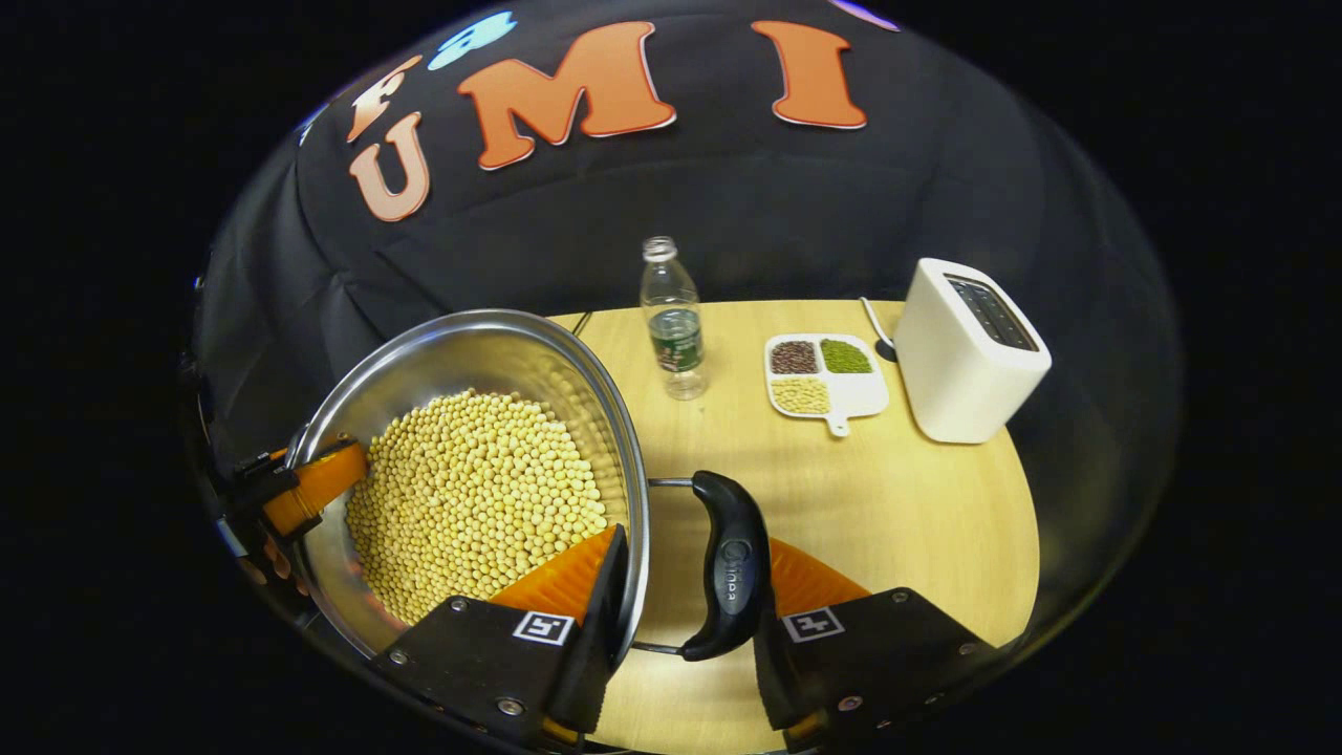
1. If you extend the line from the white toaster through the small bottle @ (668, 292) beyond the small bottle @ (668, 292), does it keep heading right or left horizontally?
left
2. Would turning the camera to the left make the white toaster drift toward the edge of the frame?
yes
